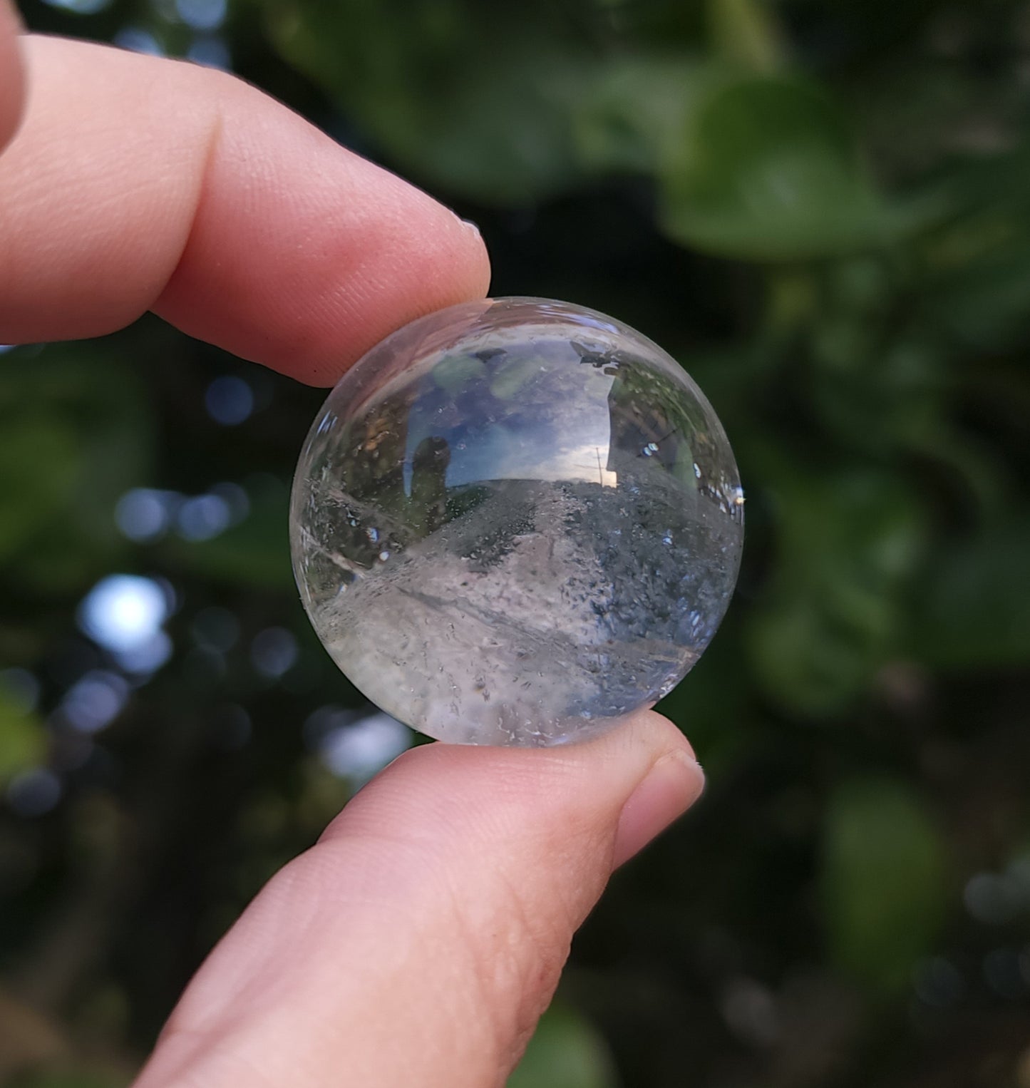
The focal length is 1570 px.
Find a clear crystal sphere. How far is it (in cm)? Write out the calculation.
Position in the image: (516, 523)
Edge pixels: (310, 614), (721, 426)
Apparent span = √((721 - 310)² + (614 - 426)²) = 452 px
True span ≈ 3.2 cm
Depth = focal length · true span / apparent span = 1570 · 3.2 / 452 = 11.1 cm
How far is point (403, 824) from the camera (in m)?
0.11
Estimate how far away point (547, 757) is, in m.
0.12
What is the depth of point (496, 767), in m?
0.11
